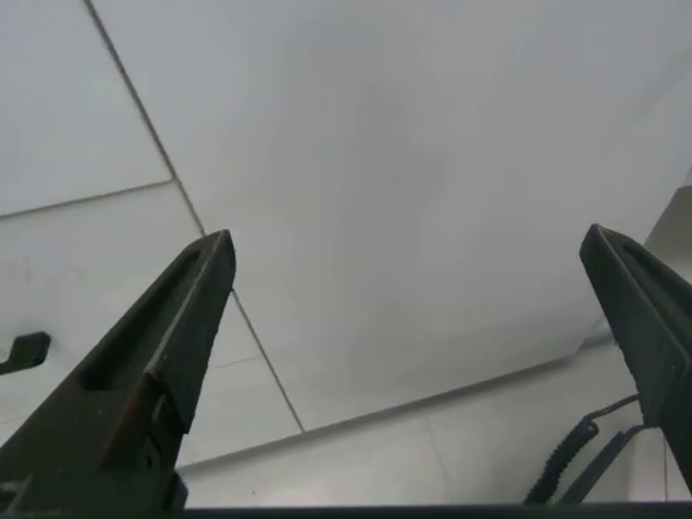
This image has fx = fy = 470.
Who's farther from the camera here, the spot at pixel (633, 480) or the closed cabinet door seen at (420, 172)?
the spot at pixel (633, 480)
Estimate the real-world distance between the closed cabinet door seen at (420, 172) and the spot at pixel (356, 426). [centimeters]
about 51.1 centimeters
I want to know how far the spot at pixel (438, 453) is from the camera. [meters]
about 0.661 meters
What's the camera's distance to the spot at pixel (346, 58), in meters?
about 0.219 meters
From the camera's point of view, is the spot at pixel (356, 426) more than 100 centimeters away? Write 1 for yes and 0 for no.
0
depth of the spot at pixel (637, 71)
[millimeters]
about 263 millimeters
